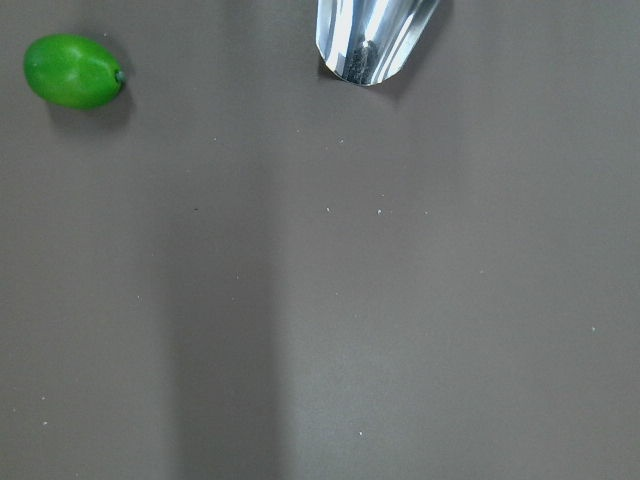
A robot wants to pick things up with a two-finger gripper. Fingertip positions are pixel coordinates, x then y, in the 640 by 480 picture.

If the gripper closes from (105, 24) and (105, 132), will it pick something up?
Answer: Yes

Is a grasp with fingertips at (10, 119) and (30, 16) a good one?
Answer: No

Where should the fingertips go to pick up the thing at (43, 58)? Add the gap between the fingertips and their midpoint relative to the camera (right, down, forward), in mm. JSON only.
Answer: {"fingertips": [[81, 125], [89, 31]], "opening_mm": 74, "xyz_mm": [-186, -126, 363]}

